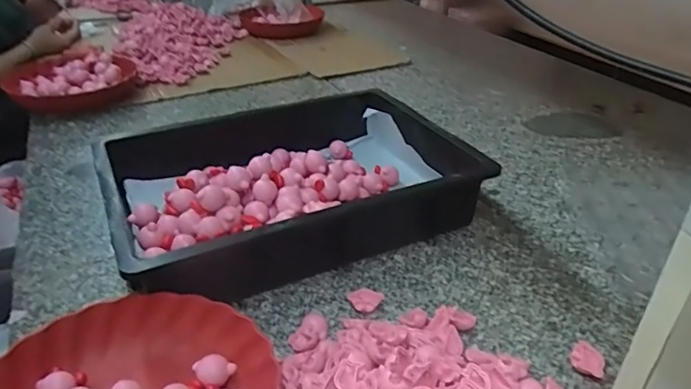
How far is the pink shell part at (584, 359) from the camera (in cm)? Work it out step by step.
Endpoints: (571, 351), (605, 366)
Actual size ≈ 3.6 cm
Size in the image = √((605 - 571)² + (366 - 351)²) = 37 px
Focal length ≈ 520 px
Depth = focal length × actual size / size in the image = 520 × 3.6 / 37 = 50.6 cm
